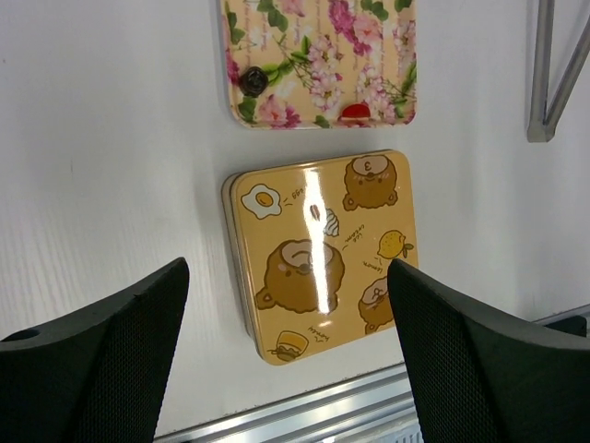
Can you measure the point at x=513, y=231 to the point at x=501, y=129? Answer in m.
0.142 m
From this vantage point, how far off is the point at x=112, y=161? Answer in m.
0.319 m
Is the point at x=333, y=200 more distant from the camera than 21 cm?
Yes
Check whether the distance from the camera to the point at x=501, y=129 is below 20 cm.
No
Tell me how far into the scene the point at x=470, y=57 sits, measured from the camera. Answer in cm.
44.5 cm
